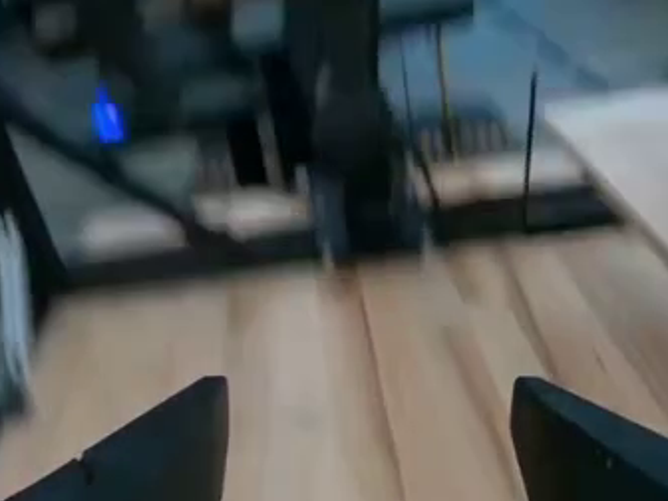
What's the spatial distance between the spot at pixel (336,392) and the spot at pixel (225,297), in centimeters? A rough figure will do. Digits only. 19
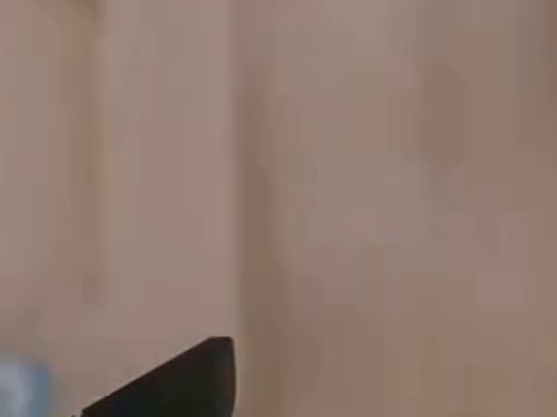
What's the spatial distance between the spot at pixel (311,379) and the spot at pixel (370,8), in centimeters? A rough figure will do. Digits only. 12
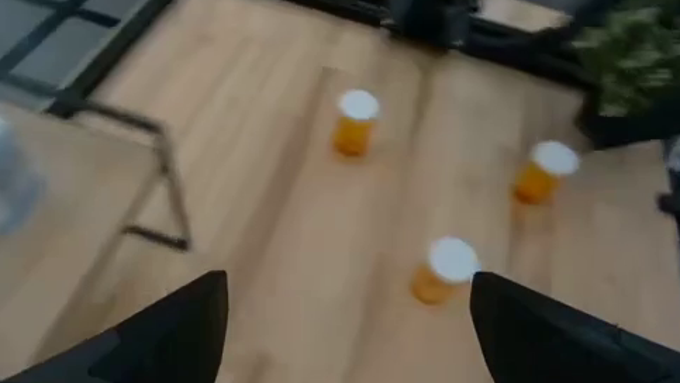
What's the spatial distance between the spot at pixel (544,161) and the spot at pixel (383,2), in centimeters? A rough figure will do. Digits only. 37
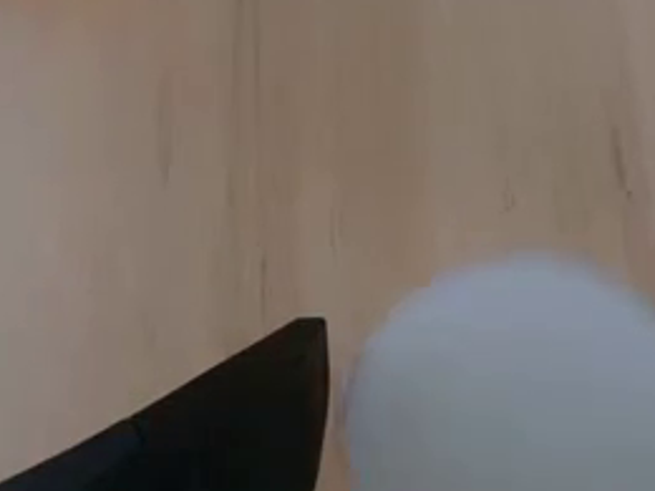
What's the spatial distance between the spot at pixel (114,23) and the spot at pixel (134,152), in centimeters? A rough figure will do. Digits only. 3
